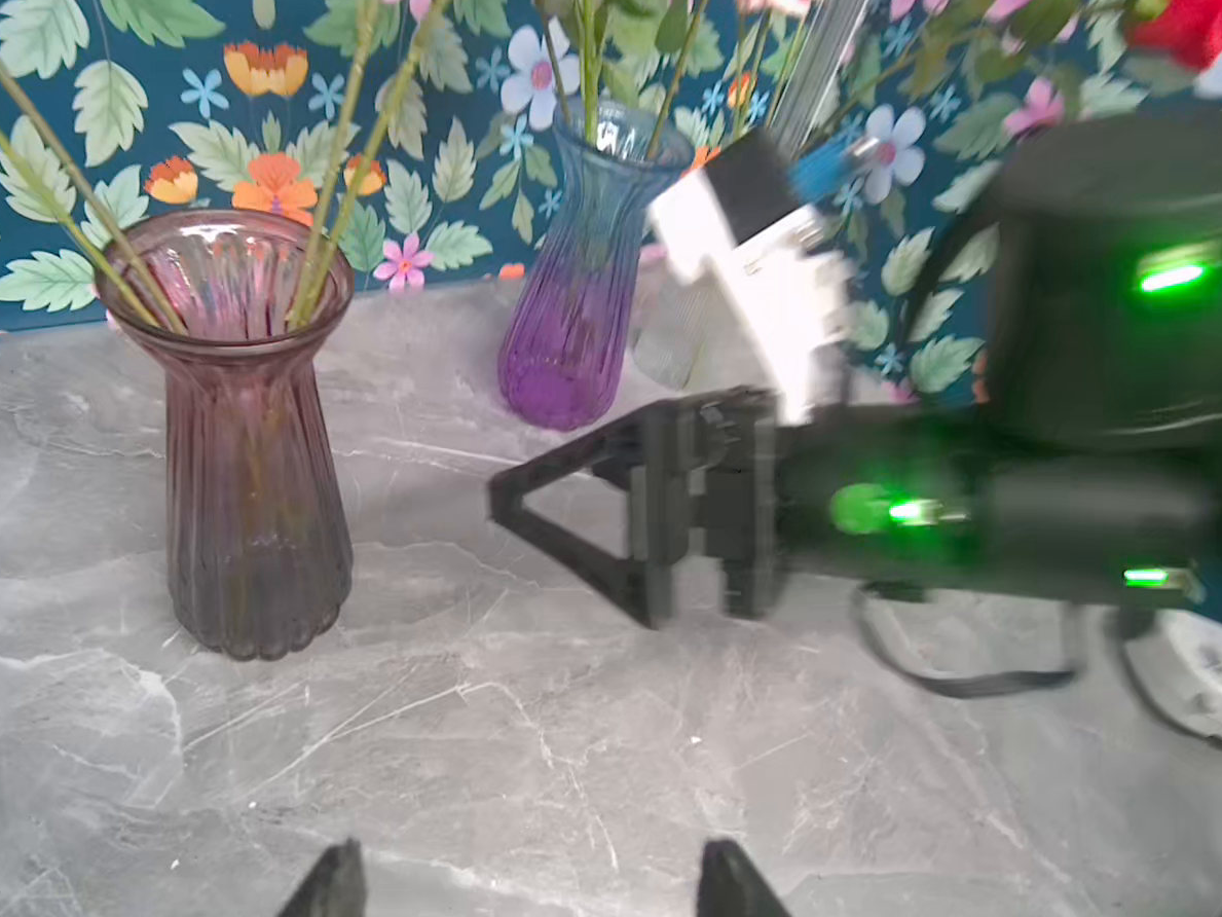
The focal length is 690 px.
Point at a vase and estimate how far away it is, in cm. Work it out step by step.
Pixel: (258, 535)
Edges: (207, 210), (310, 640)
Apparent span = sqrt((310 - 207)^2 + (640 - 210)^2) = 442 px
True span ≈ 21.8 cm
Depth = focal length * true span / apparent span = 690 * 21.8 / 442 = 34.0 cm
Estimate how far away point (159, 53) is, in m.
0.492
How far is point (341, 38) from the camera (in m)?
0.545
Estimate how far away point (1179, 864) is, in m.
0.442
